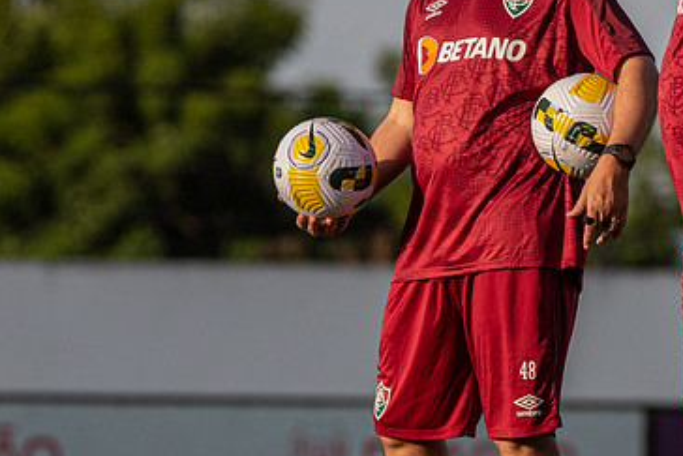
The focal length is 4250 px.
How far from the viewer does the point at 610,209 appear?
39.6 feet

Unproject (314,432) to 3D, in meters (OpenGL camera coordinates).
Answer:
(-0.25, -1.91, -39.65)

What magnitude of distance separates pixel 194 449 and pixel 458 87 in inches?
1043

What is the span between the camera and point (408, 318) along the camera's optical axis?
12946 millimetres

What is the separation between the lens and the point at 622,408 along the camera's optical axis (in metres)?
39.9

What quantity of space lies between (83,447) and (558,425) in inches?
1036

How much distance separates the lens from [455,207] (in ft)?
42.3

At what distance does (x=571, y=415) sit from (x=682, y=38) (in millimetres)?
27807

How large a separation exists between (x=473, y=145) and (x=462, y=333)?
57 cm

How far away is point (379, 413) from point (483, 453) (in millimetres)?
25220

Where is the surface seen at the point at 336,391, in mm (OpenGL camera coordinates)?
(-53, -1847, -48152)

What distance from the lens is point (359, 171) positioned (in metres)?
13.4

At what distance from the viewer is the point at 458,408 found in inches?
507

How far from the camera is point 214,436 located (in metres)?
39.4

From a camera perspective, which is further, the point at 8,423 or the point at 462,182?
the point at 8,423

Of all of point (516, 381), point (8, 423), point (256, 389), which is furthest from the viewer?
point (256, 389)

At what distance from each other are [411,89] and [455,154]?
0.77 meters

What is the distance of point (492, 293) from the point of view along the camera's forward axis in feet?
41.5

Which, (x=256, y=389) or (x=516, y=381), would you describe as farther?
(x=256, y=389)

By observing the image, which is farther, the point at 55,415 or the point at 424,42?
the point at 55,415

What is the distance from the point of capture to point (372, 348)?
48.3 m

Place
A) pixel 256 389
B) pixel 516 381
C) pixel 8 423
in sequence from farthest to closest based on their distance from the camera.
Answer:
pixel 256 389
pixel 8 423
pixel 516 381

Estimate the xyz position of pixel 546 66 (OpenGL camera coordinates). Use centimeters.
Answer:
(62, 49, -1290)
